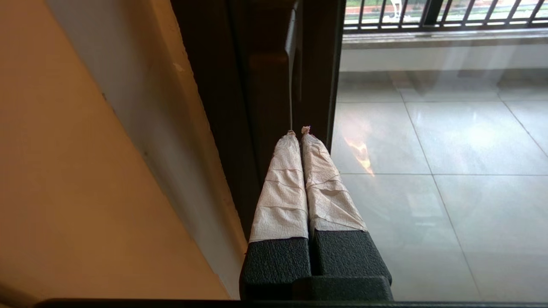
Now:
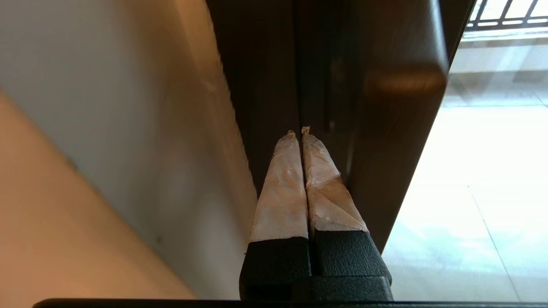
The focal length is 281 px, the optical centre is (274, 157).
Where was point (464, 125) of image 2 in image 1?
[430, 118]
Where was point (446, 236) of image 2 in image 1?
[411, 219]
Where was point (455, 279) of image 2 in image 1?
[417, 256]
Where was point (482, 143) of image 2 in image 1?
[446, 135]
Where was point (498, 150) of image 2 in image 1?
[459, 141]
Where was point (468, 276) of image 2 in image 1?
[428, 254]
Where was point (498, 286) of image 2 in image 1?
[454, 261]
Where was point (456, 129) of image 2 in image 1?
[423, 122]
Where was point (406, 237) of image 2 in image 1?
[375, 220]
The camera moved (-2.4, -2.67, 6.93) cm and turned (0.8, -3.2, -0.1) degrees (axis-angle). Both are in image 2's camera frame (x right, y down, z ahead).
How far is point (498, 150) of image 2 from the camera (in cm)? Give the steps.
Match in image 1: (459, 141)
Lens distortion: small
Without the rotation = (459, 141) rotated by (-0.8, 3.2, 0.1) degrees = (482, 145)
Parallax in x = 482 - 498 = -16 px
Pixels from centre = 482 - 274 = 208 px
Depth = (focal length * move right - pixels from centre * move ahead) / parallax = (281 * (-2.4) - 208 * 6.93) / (-16) = (-674.4 - 1441.44) / (-16) = -2115.84 / (-16) = 132.2 cm
